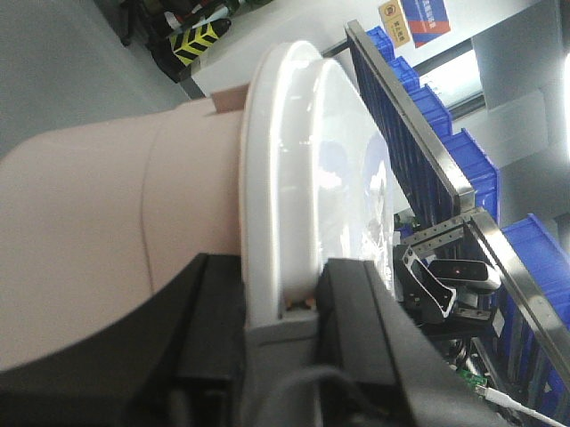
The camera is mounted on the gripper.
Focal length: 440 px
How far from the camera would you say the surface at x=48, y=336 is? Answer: 144 millimeters
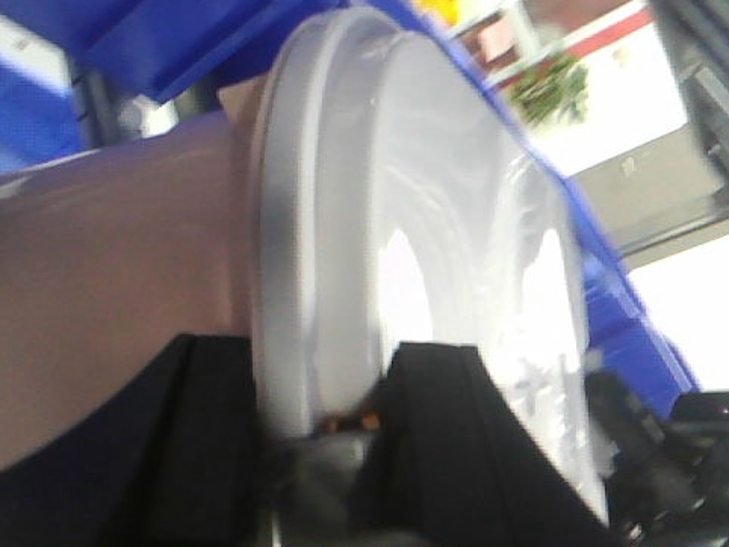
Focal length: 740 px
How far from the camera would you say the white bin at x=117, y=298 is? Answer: 154 millimeters
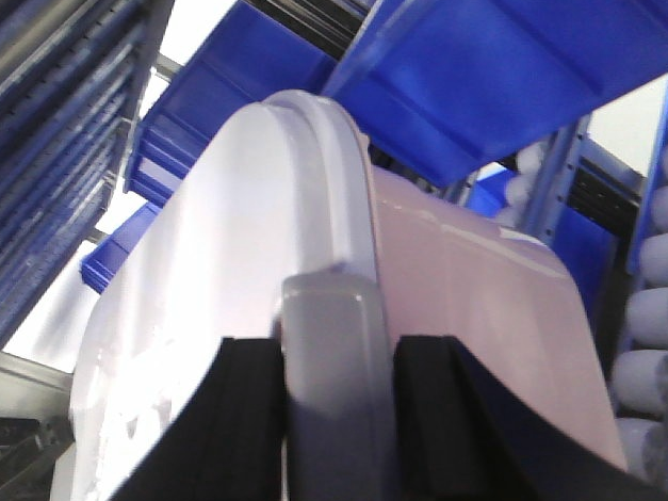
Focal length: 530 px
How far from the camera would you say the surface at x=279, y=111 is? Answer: 168 millimeters
